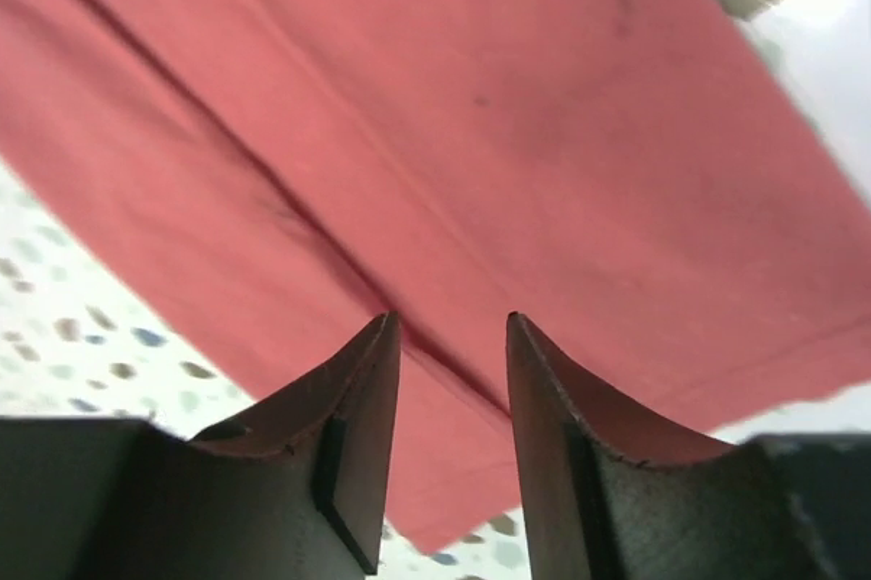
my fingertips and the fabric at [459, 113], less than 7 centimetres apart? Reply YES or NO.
NO
